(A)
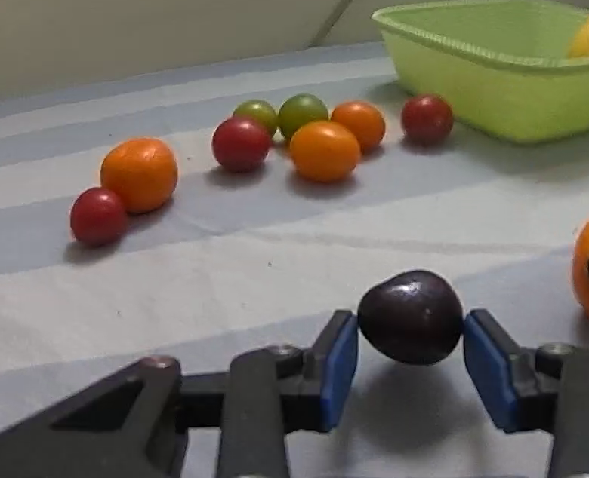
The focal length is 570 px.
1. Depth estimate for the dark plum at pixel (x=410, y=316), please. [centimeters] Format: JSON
{"result_cm": 14.5}
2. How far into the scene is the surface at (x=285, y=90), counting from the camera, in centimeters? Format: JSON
{"result_cm": 41.0}
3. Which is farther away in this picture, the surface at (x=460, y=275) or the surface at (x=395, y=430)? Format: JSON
{"result": "surface at (x=460, y=275)"}
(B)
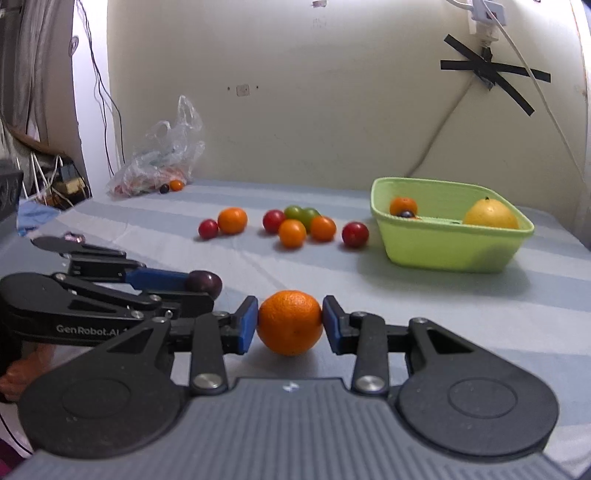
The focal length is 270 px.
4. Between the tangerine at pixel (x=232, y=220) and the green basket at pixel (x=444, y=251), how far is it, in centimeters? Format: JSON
{"result_cm": 24.8}
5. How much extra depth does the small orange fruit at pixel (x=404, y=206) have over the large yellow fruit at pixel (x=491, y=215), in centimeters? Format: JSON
{"result_cm": 11.7}
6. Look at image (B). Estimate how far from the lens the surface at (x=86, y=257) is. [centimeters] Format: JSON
{"result_cm": 17.1}
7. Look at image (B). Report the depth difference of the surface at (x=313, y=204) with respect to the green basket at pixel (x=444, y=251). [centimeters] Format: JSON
{"result_cm": 23.1}
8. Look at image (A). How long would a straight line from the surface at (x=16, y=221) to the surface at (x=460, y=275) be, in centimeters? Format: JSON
{"result_cm": 22.2}
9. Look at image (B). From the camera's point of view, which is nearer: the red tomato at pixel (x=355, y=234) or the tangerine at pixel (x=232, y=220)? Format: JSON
{"result": "red tomato"}
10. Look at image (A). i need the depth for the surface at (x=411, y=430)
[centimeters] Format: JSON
{"result_cm": 16.0}
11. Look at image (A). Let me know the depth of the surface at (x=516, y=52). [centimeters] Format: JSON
{"result_cm": 43.2}
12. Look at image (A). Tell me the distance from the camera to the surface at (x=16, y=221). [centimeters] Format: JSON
{"result_cm": 27.3}
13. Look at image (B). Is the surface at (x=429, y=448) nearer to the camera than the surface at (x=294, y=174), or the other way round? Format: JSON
{"result": "surface at (x=429, y=448)"}
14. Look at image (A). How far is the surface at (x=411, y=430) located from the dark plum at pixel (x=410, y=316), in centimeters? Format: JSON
{"result_cm": 4.1}
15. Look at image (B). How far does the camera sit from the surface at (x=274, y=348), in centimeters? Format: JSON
{"result_cm": 13.8}
